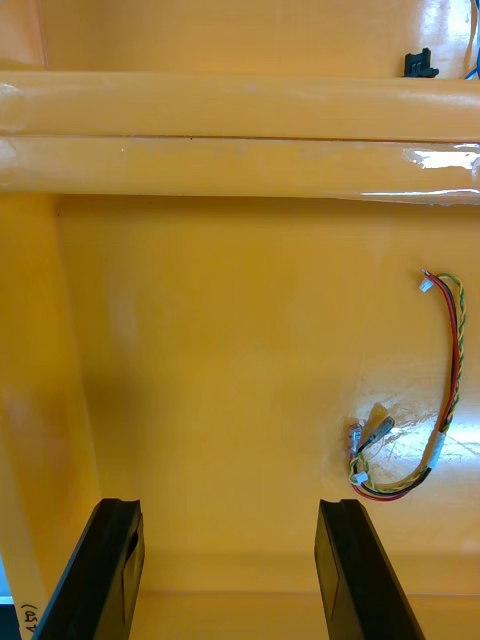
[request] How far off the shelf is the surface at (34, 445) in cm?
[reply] 4.4 cm.
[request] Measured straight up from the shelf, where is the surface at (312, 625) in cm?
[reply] 2.0 cm.
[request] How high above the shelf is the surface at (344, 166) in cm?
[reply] 6.2 cm.
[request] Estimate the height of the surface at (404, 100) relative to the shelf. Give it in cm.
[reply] 6.2 cm.
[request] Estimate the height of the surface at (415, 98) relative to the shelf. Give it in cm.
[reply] 6.2 cm.
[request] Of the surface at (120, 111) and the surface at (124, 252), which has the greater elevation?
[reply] The surface at (120, 111).
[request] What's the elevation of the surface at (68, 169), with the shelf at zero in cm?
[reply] 6.5 cm.
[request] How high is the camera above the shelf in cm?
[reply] 18.1 cm.
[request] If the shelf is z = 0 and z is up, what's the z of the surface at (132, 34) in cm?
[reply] 0.0 cm.
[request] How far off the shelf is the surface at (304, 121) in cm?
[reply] 6.3 cm.
